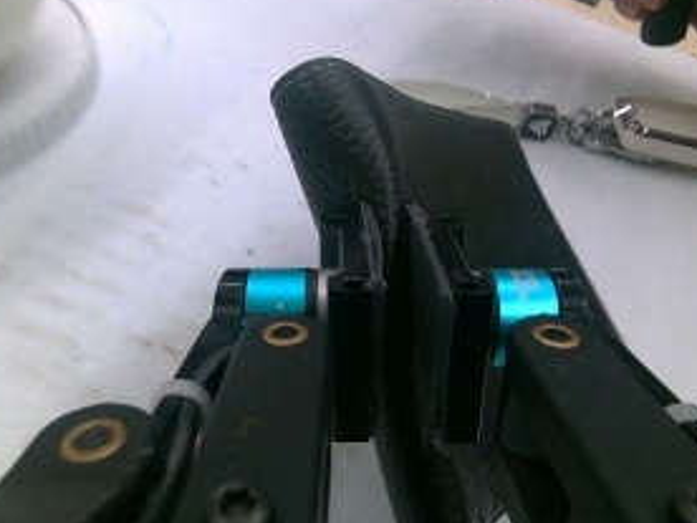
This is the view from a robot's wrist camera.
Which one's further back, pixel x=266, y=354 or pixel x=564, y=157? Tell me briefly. Pixel x=564, y=157 is the farther one.
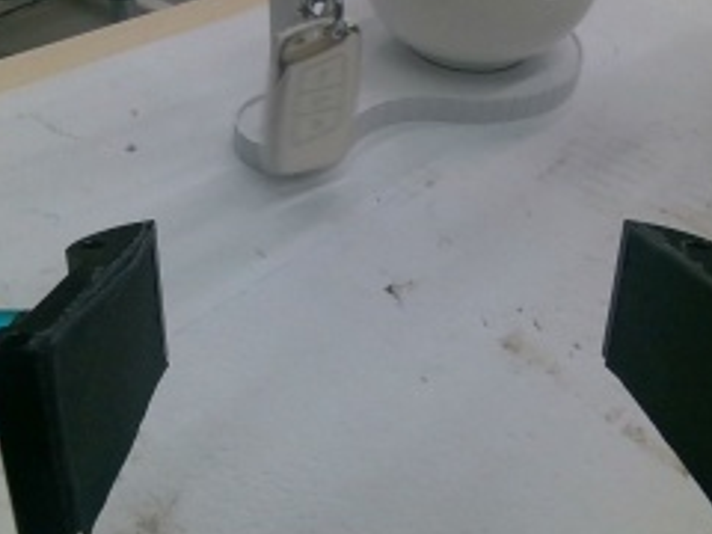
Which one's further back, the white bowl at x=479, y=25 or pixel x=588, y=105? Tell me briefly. Pixel x=588, y=105 is the farther one.
